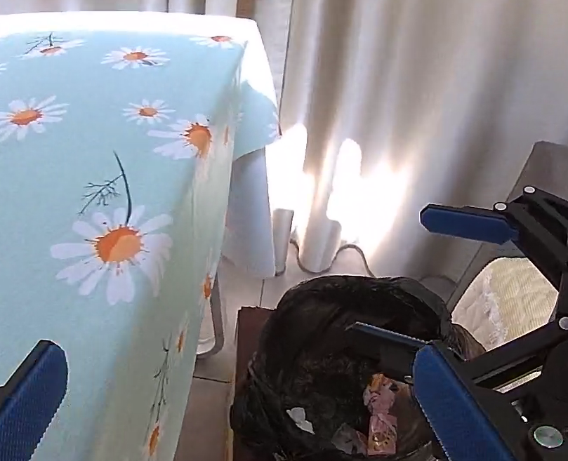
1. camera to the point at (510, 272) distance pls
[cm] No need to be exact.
around 70 cm
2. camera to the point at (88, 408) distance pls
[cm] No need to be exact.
around 13 cm
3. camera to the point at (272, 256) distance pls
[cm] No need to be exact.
around 72 cm
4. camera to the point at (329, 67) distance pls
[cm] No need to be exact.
around 84 cm
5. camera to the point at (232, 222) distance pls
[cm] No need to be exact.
around 67 cm
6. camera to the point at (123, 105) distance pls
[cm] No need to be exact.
around 29 cm
